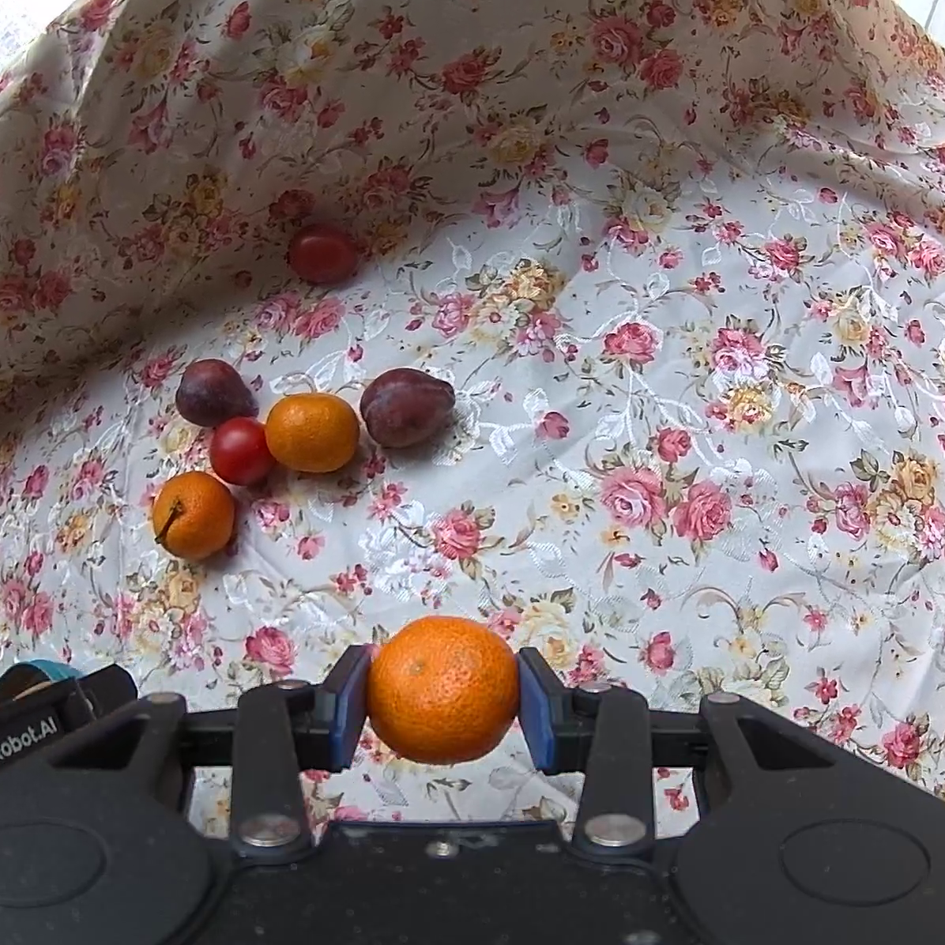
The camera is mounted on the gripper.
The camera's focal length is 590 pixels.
Q: Which half of the picture would contain the red cherry tomato at pixel (239,446), right or left, after a flip that keeps the left and right edges where they are?
A) left B) right
A: A) left
Q: Using column numbers that increase to the right, is the column of the plum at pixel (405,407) the bigger number compared with the red cherry tomato at pixel (239,446)?
A) no B) yes
A: B) yes
